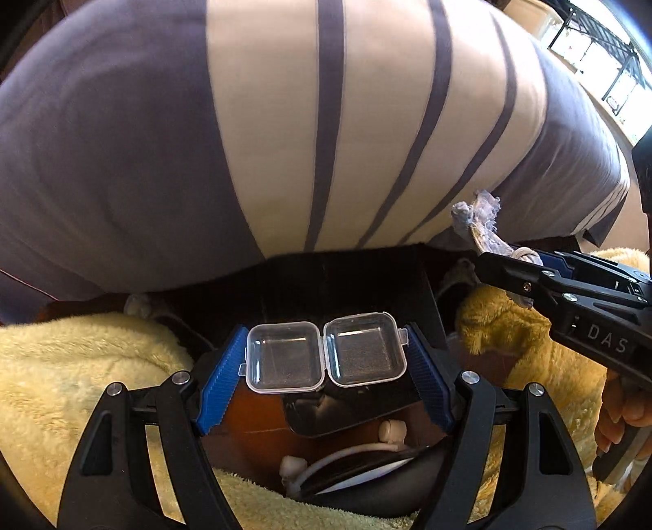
Does point 484,194 appear closer to the camera than point 463,137 in this picture? Reply YES or NO.
NO

Point 262,240: less than 11cm from camera? Reply YES or NO.
NO

Which is nearer to the camera, would you say: point 132,196 or point 302,470? Reply in plain English.
Point 132,196, I think.

In terms of depth, which comes first from the camera: point 306,416 or point 206,105? Reply in plain English.
Point 206,105 is nearer.

